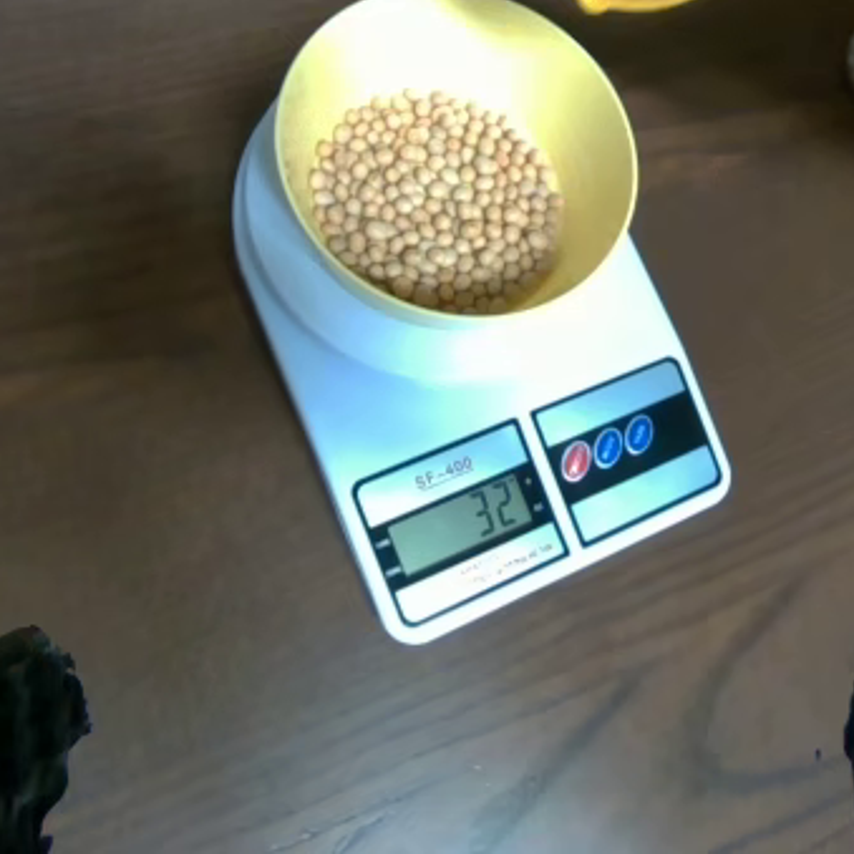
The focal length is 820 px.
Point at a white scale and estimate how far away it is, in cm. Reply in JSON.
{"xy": [512, 437], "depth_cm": 30.6}
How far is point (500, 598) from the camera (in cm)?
29.8
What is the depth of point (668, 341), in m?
0.331
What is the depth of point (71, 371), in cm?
29.6
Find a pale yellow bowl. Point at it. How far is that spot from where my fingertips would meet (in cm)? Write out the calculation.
Where the fingertips would meet: pixel (464, 691), depth ≈ 9.5 cm
Pale yellow bowl: pixel (429, 36), depth ≈ 28.3 cm
Forward = object depth − fingertip depth = 28.3 − 9.5 = 18.8 cm
Right of the fingertips ≈ -1.4 cm
Down from the fingertips ≈ -16.0 cm
Straight-line distance = √(forward² + right² + down²) = √(18.8² + (-1.4)² + (-16.0)²) = 24.7 cm
